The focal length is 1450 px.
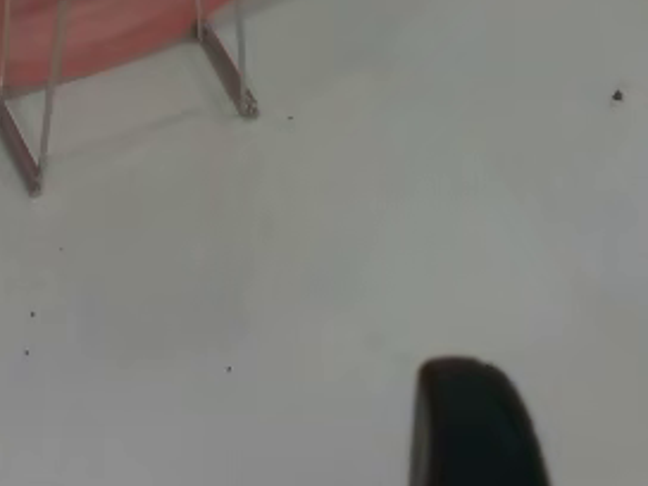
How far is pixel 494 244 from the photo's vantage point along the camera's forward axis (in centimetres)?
51.7

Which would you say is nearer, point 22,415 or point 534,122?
point 22,415

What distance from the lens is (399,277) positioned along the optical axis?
1.658 feet

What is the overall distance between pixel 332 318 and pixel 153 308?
2.36 inches

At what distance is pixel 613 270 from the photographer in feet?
1.70

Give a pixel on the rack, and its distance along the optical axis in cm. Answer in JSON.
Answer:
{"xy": [225, 72], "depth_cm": 53.4}

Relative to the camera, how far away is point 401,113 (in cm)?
53.7

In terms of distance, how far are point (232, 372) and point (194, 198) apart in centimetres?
6.6

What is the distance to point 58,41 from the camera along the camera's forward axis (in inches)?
19.83

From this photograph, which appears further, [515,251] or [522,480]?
[515,251]

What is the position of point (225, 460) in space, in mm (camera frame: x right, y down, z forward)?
(-31, 69, 467)

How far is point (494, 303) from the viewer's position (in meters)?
0.51

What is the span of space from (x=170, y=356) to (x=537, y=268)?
13.1cm

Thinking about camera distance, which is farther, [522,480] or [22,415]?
[22,415]

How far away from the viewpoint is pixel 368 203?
517mm

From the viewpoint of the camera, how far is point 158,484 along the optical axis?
461 millimetres

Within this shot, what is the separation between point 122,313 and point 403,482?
10.6cm

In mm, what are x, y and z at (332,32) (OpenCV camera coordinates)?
(3, -80, 550)
